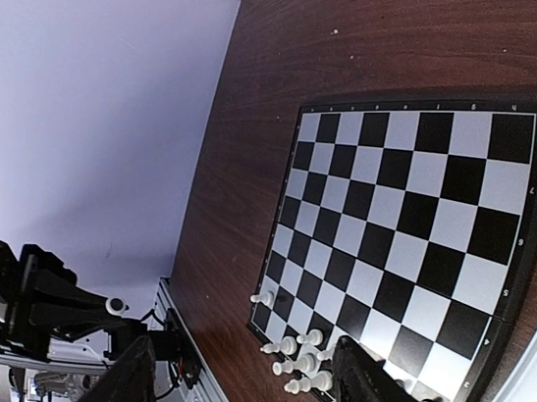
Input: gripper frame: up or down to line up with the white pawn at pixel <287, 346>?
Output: Down.
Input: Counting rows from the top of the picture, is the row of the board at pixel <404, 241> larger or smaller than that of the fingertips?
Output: Smaller.
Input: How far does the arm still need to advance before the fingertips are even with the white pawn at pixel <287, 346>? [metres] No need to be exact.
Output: 0.15m.
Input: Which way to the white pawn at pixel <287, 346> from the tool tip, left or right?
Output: Right.
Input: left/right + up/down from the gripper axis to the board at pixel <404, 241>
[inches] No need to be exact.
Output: 5in right and 2in down.
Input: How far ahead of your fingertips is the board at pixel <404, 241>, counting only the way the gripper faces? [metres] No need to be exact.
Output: 0.13m.
